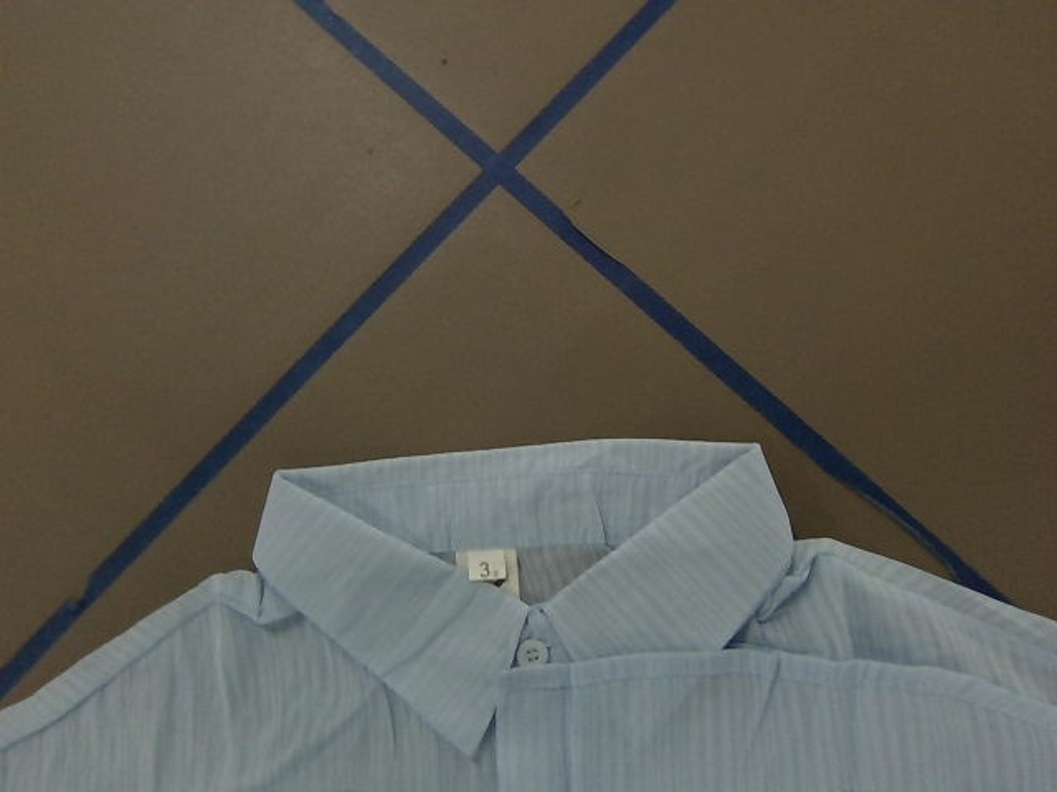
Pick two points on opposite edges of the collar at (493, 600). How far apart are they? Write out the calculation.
Physical size ≈ 18.8 cm
Endpoints: (310, 619), (784, 572)
Apparent size = √((784 − 310)² + (619 − 572)²) = 476 px
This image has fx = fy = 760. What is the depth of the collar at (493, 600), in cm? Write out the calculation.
Depth = focal length × physical size ÷ apparent size = 760 × 18.8 ÷ 476 = 30.0 cm
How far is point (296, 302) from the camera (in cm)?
34.2
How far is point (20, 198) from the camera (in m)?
0.368
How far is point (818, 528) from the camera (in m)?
0.299
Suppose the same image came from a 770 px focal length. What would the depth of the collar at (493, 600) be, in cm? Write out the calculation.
Depth = focal length × physical size ÷ apparent size = 770 × 18.8 ÷ 476 = 30.4 cm
